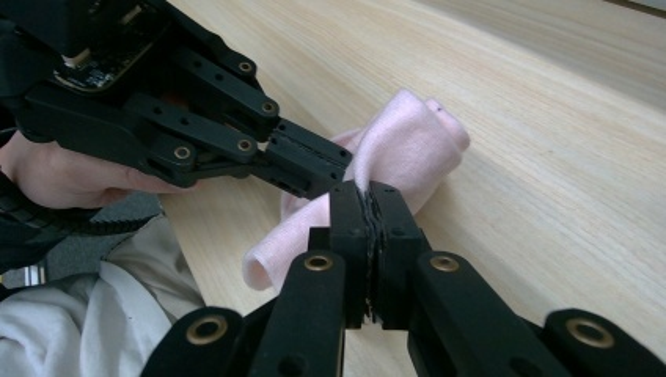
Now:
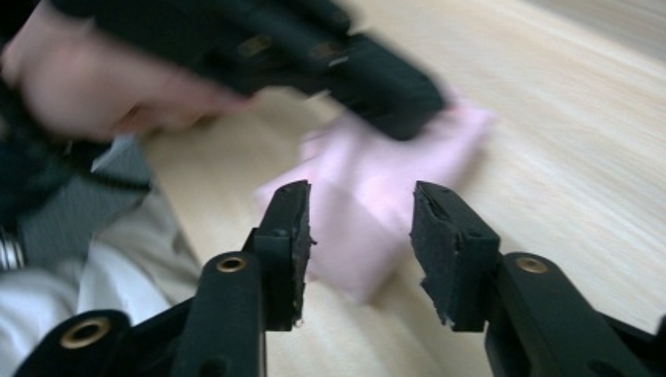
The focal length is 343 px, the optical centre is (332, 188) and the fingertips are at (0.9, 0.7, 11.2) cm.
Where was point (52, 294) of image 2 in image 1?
[63, 308]
